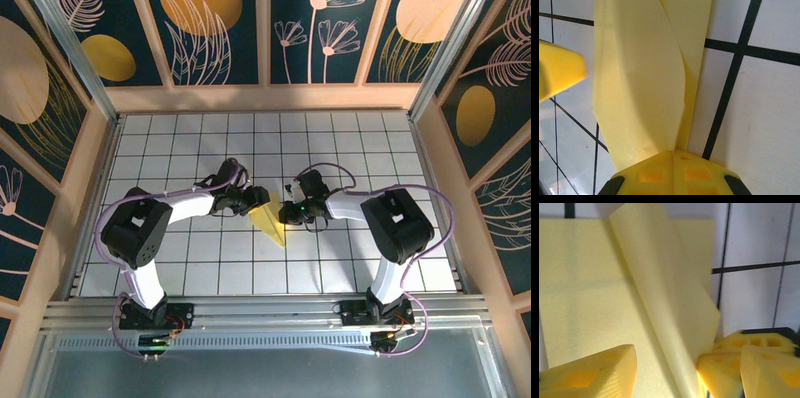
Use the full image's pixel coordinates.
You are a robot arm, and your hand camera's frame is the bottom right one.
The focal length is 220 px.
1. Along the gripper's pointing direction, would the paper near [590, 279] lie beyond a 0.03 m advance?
no
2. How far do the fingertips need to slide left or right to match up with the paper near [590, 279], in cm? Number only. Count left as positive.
4.2
